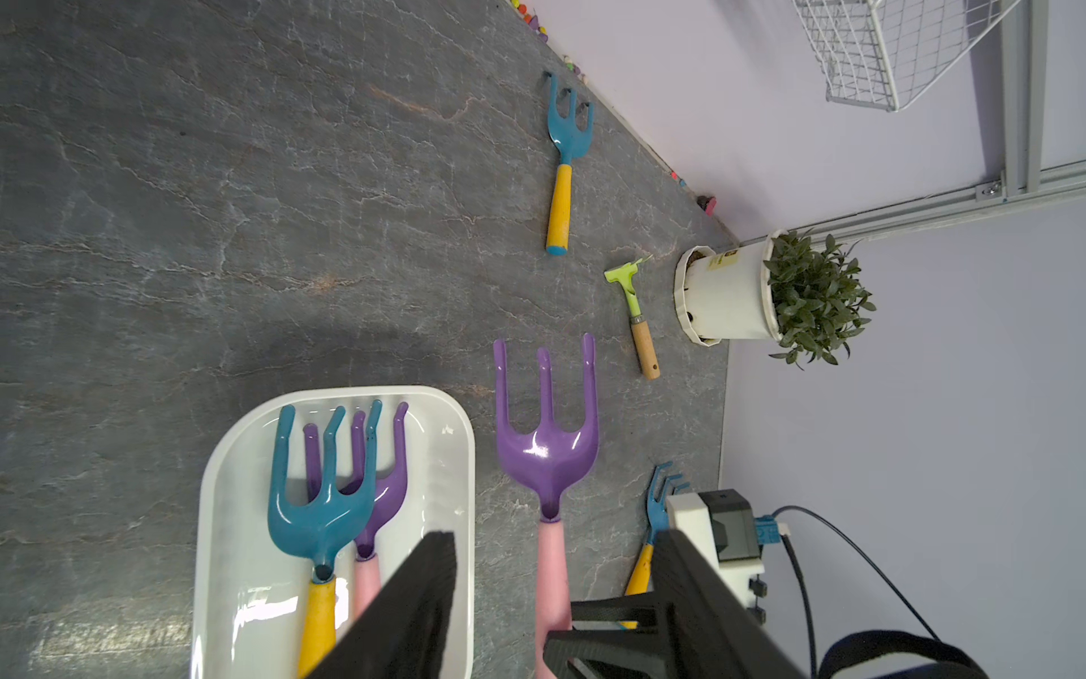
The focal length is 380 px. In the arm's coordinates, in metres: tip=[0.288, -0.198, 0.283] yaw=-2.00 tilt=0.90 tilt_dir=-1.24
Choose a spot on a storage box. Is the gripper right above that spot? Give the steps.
Storage box: pixel (461, 447)
Going straight down, the gripper lands at: (547, 550)
Error right in the image ~ 0.094 m (measured parallel to the ground, though from here the point appears left of the landing spot)
Error up in the image ~ -0.012 m (measured parallel to the ground, though from here the point appears above the landing spot)
Image right, in the arm's axes = (cos(yaw), sin(yaw)) = (cos(-2.00), sin(-2.00)) = (-0.416, -0.909)
Image up, in the arm's axes = (-sin(yaw), cos(yaw)) = (0.909, -0.416)
Move = error right * image right + error up * image up = 0.094 * (-0.416, -0.909) + (-0.012) * (0.909, -0.416) = (-0.050, -0.080) m
Target = tip + move = (0.288, -0.198) + (-0.050, -0.080) = (0.238, -0.278) m
Distance to move = sqrt((-0.050)**2 + (-0.080)**2) = 0.094 m
Lined up (within 0.02 m)? 0.094 >= 0.02, so no
